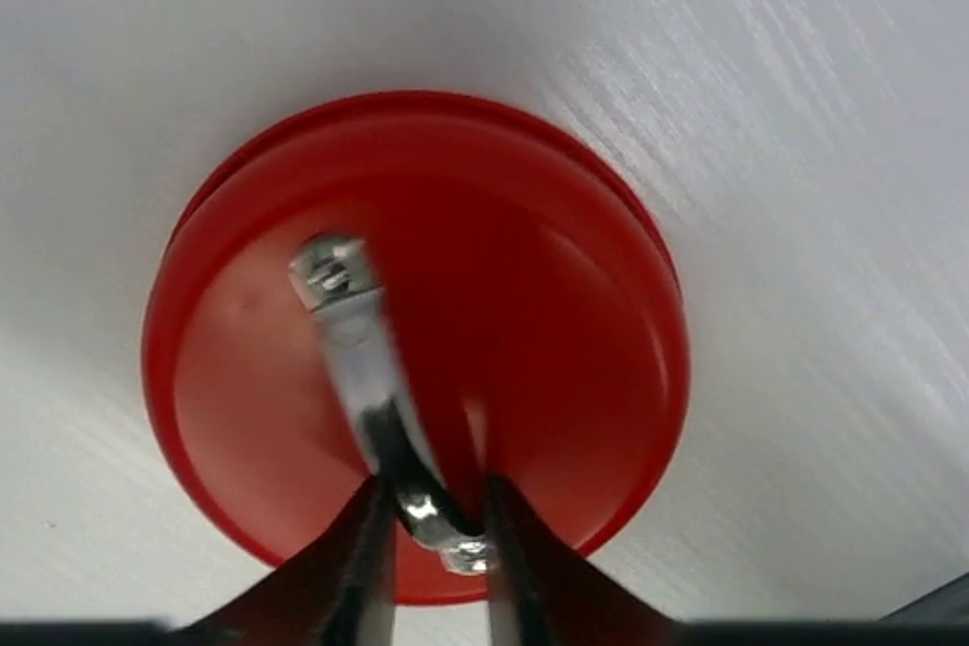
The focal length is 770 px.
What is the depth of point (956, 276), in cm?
15.1
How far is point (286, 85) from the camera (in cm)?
13.4
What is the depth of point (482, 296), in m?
0.130
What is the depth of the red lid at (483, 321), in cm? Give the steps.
Physical size ≈ 9.6 cm
Endpoints: (146, 334), (682, 314)
Apparent size = √((682 - 146)² + (334 - 314)²) = 536 px
Depth = focal length · physical size / apparent size = 770 · 9.6 / 536 = 13.8 cm
